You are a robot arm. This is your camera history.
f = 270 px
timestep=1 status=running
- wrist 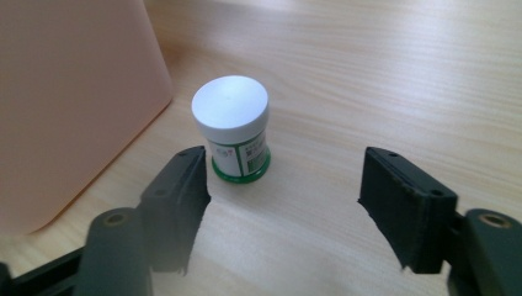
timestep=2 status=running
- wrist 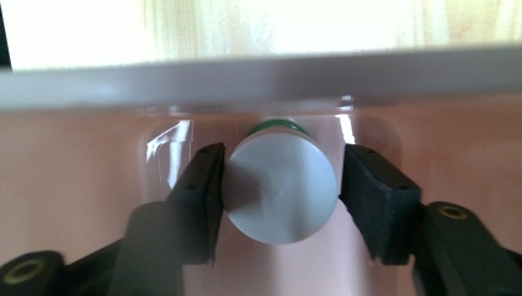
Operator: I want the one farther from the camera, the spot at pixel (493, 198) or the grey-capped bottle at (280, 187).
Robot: The spot at pixel (493, 198).
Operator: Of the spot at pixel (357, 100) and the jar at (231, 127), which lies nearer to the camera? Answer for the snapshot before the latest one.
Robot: The closer one is the jar at (231, 127).
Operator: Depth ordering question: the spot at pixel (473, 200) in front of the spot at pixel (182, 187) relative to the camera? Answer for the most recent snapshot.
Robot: no
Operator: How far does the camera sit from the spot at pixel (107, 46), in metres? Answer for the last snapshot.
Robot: The camera is 0.144 m from the spot at pixel (107, 46).
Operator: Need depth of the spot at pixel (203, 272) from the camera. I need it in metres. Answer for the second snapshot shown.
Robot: I'd estimate 0.158 m.
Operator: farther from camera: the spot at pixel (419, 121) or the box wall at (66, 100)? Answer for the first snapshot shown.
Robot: Looks like the spot at pixel (419, 121).
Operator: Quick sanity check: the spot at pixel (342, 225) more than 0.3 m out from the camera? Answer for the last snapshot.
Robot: no
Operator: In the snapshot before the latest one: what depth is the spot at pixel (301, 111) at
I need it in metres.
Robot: Roughly 0.204 m from the viewpoint.
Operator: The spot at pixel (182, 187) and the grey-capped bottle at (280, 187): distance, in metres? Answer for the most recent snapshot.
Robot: 0.030 m or so.
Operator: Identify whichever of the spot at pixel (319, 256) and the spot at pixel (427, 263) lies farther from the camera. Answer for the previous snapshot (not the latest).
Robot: That would be the spot at pixel (319, 256).
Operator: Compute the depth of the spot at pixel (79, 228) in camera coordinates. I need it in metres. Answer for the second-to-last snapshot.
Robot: 0.155 m, roughly.
